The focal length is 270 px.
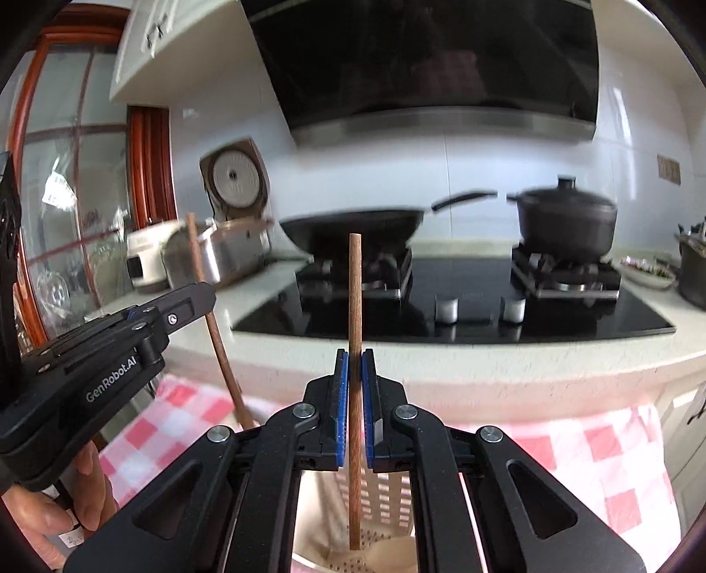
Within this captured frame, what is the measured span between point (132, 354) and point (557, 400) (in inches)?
14.55

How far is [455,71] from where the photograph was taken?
460 mm

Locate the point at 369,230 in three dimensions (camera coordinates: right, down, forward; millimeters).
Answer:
(25, -103, 450)

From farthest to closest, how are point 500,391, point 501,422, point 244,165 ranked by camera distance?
point 244,165 → point 501,422 → point 500,391

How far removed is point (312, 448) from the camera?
0.07 metres

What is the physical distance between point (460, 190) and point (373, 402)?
0.78m

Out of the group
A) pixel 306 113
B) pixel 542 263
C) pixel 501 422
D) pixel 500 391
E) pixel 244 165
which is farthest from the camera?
pixel 244 165

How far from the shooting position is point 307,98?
58.8 cm

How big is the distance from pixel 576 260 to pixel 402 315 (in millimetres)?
348

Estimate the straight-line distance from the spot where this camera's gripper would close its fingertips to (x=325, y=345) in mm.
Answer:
241

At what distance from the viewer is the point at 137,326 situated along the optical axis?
0.08m

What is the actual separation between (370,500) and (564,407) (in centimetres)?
27.0

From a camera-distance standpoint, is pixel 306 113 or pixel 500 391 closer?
pixel 500 391

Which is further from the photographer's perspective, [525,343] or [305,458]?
[525,343]

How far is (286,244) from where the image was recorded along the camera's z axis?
36.72 inches

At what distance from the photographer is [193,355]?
0.38 metres

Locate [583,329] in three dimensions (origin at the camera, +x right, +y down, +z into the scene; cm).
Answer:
(33.9, 5.5, 29.6)

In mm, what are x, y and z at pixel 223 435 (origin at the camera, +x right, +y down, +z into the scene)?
(-37, 41, 63)

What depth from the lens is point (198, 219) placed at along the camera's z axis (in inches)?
40.29

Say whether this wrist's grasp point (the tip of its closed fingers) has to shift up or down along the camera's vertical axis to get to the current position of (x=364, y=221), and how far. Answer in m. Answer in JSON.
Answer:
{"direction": "up", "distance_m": 0.151}

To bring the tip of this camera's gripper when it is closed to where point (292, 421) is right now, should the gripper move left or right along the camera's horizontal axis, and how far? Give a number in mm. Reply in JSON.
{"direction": "left", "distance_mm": 19}

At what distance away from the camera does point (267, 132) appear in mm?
803

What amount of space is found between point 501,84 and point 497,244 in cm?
46.3

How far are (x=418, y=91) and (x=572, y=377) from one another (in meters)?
0.67

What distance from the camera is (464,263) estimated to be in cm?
65.1

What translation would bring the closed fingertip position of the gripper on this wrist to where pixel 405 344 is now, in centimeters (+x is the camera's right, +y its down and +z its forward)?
(6.5, 3.2, 21.9)

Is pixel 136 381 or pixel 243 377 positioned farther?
pixel 243 377
